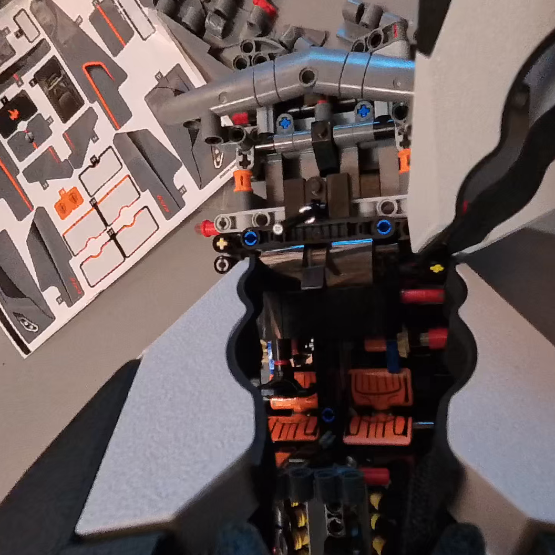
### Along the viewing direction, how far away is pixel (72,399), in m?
About 0.230 m.

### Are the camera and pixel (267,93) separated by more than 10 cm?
Yes.

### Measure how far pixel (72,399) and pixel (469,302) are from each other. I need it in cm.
About 20.4 cm.

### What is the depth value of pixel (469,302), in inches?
About 4.0 in.

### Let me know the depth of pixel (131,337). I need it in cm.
About 21.8 cm.

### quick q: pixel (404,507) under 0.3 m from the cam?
Yes.

